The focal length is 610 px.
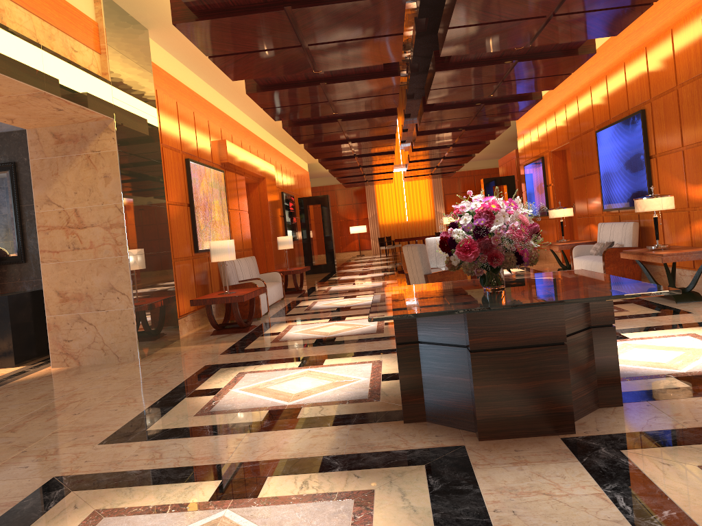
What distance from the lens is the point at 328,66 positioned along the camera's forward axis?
754cm

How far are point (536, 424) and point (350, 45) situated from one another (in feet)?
15.8

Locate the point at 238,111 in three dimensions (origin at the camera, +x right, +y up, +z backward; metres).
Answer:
(-2.48, 2.82, -13.42)

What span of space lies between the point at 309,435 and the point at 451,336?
1.06 metres

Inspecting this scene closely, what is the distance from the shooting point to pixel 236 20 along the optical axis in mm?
5684

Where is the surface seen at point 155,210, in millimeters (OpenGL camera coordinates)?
(-2496, 360, -7773)

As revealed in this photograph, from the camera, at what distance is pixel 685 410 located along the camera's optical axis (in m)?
3.46

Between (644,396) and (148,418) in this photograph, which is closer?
(644,396)

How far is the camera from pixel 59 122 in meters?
6.74

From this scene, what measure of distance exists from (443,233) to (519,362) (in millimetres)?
1071

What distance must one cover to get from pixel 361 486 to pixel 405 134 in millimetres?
17255

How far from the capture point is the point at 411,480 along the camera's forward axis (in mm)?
2880

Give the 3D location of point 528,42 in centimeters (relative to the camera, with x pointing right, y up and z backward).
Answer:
(218, 241, -744)

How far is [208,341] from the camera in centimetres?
776

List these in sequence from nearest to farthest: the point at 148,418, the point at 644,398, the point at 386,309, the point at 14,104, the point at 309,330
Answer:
the point at 386,309 → the point at 644,398 → the point at 148,418 → the point at 14,104 → the point at 309,330

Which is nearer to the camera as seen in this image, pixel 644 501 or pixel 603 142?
pixel 644 501

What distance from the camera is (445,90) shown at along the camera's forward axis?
31.4ft

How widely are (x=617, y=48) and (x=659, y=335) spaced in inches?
237

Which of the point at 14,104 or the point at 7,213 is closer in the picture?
the point at 14,104

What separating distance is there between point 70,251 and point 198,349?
183 centimetres

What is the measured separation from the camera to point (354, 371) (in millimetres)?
5258

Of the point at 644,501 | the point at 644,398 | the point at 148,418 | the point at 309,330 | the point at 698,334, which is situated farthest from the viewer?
the point at 309,330

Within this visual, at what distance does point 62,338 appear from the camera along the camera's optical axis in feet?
22.7
